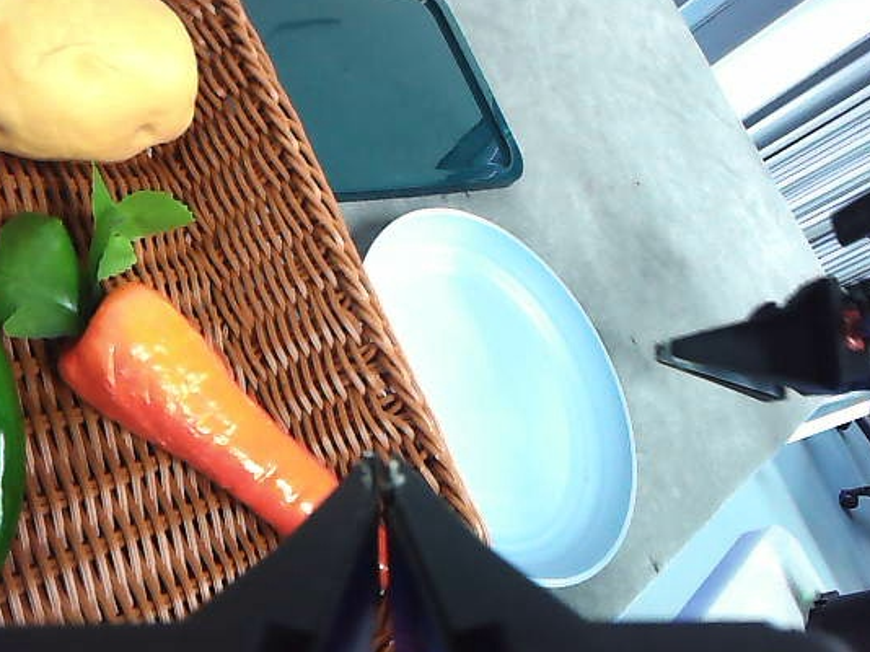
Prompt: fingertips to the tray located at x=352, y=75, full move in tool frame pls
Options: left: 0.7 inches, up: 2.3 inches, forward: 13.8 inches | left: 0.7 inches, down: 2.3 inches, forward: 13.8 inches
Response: left: 0.7 inches, up: 2.3 inches, forward: 13.8 inches

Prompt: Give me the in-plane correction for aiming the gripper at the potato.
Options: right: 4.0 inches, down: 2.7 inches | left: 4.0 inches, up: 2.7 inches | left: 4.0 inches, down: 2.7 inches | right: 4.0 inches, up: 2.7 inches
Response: left: 4.0 inches, up: 2.7 inches

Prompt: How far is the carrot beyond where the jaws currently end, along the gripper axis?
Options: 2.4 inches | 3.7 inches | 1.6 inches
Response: 3.7 inches

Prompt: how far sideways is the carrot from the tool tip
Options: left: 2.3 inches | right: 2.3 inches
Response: left: 2.3 inches

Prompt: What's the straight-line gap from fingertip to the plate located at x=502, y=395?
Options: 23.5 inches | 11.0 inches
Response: 11.0 inches

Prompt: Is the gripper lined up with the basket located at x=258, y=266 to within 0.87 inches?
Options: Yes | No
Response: No

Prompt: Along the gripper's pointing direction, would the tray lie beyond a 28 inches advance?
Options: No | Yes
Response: No

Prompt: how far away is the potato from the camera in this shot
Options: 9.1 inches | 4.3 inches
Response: 9.1 inches

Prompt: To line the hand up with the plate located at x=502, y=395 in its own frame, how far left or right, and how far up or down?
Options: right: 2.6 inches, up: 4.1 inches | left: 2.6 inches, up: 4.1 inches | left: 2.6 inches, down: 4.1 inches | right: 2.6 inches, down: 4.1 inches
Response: right: 2.6 inches, down: 4.1 inches

